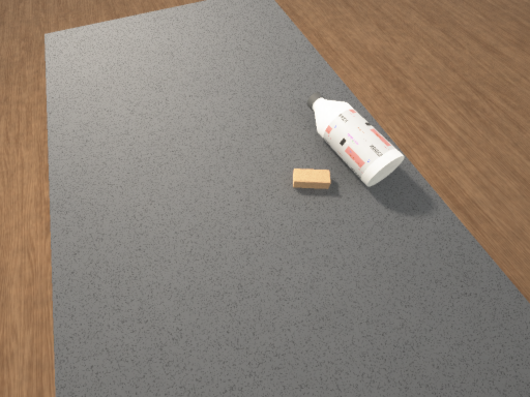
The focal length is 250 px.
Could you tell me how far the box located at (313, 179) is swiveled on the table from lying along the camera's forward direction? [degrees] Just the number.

87

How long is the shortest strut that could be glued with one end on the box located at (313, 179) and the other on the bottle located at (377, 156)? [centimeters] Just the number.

3.0

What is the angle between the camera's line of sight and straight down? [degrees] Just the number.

28

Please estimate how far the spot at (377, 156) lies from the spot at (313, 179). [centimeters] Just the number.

9.8

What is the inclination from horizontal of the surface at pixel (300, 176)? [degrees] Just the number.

2

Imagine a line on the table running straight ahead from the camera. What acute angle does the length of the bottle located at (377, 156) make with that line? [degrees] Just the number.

31

